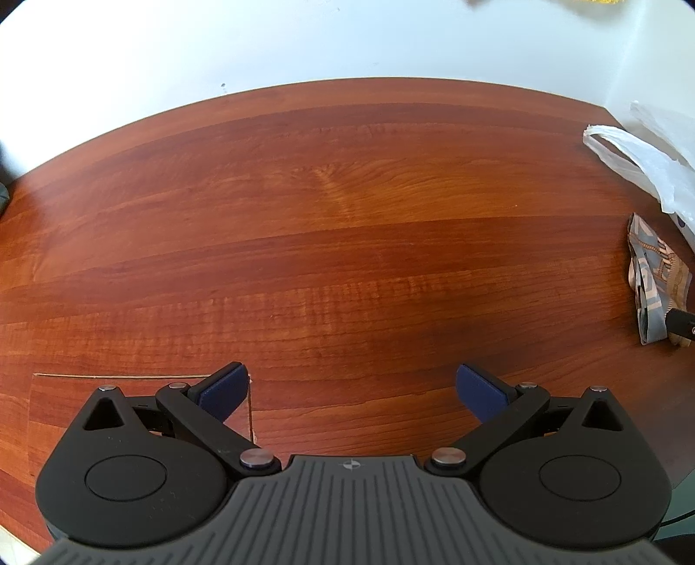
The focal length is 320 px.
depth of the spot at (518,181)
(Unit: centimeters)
around 41.5 cm
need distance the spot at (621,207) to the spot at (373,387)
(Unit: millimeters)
around 507 mm
